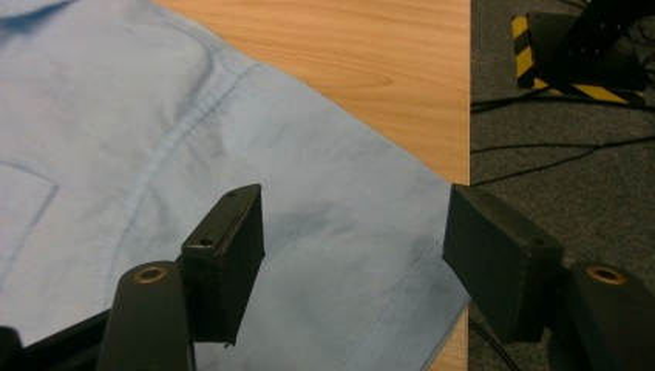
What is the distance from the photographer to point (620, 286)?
6.1 cm

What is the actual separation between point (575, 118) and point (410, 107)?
1030mm

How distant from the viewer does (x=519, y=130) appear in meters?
0.913

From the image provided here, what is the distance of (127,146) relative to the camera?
0.491ft

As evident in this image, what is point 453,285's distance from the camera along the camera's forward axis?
0.120m

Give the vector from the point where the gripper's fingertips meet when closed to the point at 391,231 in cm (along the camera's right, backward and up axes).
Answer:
(1.6, -1.7, -0.9)

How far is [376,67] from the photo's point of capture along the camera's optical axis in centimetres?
17.2

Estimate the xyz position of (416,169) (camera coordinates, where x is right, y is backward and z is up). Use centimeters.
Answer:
(3.8, -14.2, 0.7)

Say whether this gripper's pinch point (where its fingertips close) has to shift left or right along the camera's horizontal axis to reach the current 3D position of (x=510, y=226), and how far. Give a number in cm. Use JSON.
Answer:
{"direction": "right", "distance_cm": 3.3}

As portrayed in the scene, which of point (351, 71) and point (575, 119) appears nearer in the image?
point (351, 71)

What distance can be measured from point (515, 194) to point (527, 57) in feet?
1.603

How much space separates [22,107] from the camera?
0.529 ft

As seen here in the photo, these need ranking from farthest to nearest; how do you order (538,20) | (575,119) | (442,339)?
(538,20) → (575,119) → (442,339)

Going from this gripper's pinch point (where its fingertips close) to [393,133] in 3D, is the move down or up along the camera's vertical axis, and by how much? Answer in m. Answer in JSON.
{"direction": "up", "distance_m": 0.032}

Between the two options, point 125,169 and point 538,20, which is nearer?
point 125,169

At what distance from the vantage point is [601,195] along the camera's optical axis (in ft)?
2.693

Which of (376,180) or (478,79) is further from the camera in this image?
(478,79)

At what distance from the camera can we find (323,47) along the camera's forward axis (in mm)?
179

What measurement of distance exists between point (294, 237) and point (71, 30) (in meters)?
0.181

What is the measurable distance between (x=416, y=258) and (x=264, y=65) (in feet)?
0.395

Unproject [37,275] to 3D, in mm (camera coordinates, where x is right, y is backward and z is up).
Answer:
(-106, -122, -33)

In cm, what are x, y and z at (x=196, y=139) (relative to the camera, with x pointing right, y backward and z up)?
(-5.8, -15.1, 2.1)

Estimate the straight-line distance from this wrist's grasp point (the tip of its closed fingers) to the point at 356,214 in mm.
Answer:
21

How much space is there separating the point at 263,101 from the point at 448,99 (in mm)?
89

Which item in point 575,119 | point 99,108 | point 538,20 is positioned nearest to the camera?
point 99,108

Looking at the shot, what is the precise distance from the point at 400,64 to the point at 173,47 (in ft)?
0.400

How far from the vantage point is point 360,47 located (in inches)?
7.04
